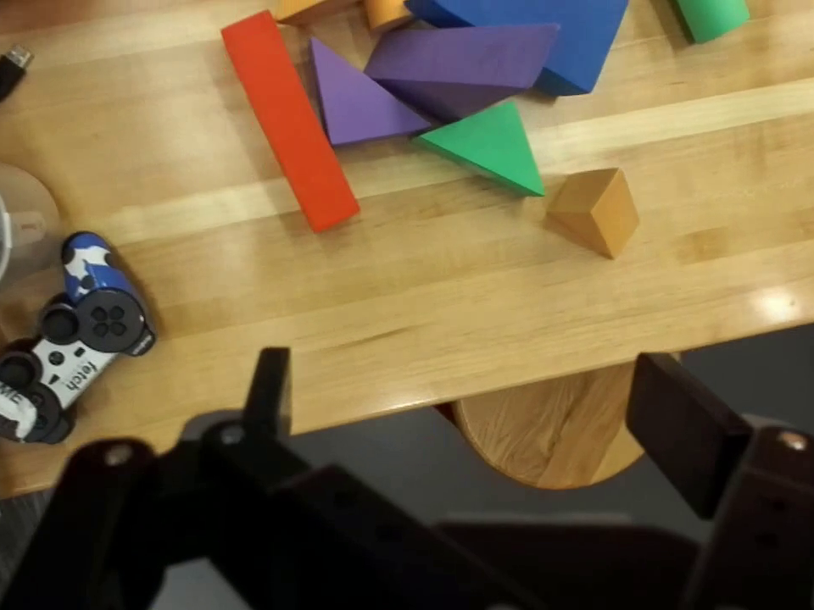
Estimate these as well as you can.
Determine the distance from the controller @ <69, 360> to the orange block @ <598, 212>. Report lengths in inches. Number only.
15.1
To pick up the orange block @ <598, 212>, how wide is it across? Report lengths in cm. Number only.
6.7
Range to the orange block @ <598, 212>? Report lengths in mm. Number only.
432
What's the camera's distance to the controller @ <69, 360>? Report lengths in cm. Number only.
43.5
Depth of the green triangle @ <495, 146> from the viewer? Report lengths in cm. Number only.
44.8
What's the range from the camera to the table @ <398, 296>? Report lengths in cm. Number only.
49.7
